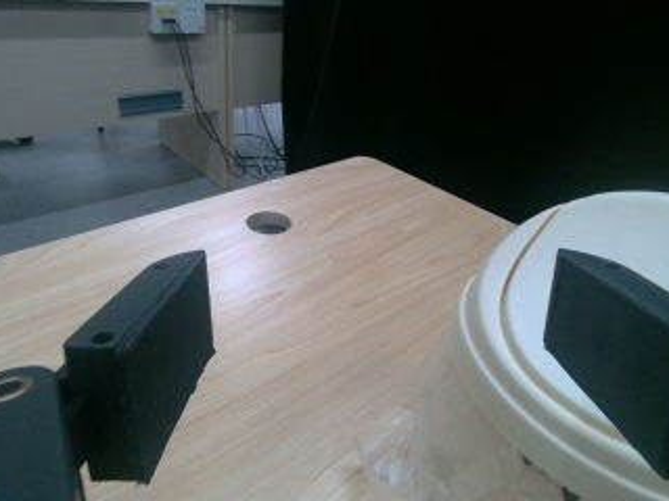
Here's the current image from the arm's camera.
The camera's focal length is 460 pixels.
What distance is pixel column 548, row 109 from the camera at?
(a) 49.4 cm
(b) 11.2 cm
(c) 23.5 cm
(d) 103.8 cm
d
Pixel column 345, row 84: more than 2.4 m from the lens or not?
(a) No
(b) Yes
a
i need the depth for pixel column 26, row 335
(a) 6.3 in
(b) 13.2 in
b
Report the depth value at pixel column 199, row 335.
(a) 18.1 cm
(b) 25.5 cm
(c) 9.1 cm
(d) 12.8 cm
c
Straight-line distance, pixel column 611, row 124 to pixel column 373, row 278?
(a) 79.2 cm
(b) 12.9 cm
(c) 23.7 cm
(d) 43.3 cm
a
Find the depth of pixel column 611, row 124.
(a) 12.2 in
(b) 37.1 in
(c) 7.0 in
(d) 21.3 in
b
